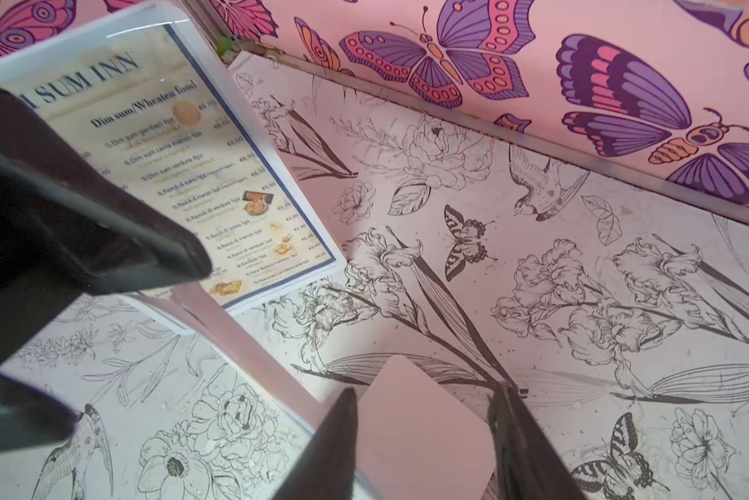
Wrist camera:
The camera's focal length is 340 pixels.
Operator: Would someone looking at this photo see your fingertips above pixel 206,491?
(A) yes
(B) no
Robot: (A) yes
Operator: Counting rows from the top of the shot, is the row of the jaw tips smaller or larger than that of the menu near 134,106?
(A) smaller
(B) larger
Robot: (B) larger
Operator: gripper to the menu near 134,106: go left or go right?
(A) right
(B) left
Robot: (B) left
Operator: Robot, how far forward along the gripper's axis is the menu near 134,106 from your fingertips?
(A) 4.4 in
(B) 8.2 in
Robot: (B) 8.2 in
